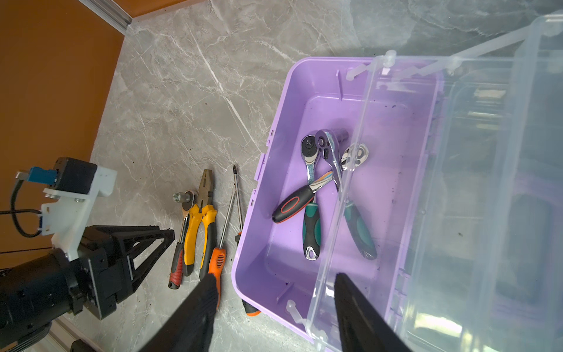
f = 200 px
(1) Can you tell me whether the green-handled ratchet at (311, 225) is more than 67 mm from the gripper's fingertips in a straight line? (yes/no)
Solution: yes
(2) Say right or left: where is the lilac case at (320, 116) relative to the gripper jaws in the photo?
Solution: right
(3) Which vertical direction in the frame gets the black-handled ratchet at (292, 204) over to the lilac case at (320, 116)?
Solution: up
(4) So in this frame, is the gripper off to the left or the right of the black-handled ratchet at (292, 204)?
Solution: left
